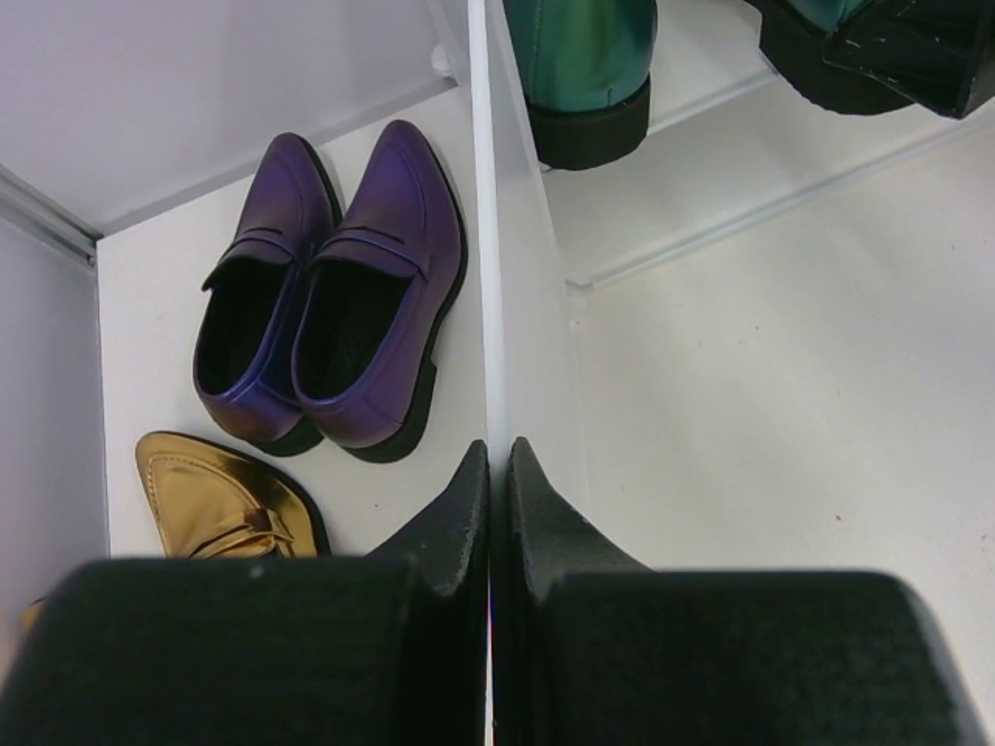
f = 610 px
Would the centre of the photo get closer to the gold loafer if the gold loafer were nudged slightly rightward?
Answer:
yes
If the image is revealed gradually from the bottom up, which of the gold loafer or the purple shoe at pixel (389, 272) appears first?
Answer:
the gold loafer
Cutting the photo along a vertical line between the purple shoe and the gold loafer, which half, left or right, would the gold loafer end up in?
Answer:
left
